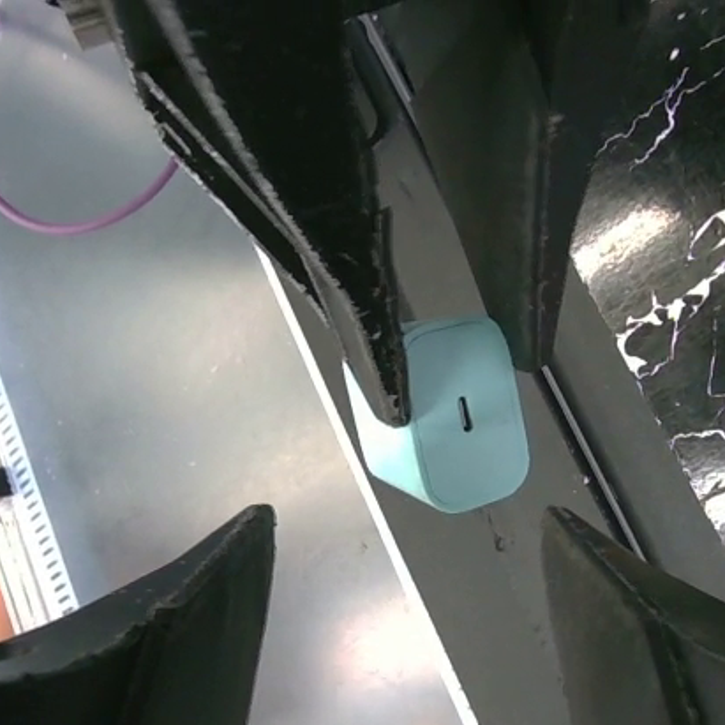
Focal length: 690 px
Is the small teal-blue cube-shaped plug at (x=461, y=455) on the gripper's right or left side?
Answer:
right
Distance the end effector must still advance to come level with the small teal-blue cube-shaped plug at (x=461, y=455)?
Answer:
~13 millimetres
